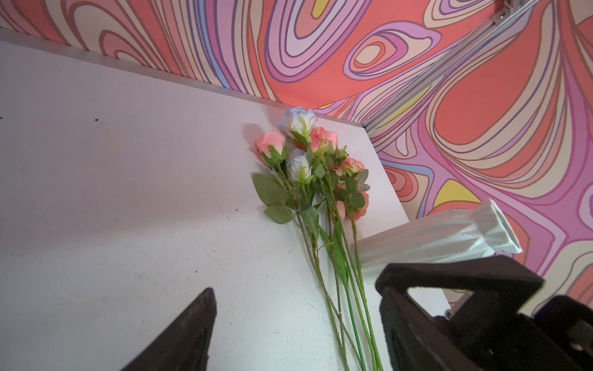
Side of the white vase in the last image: right.
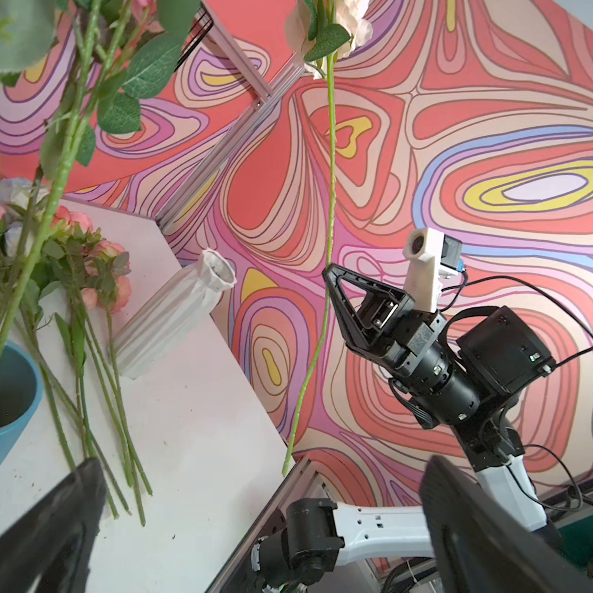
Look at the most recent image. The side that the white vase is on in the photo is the left.
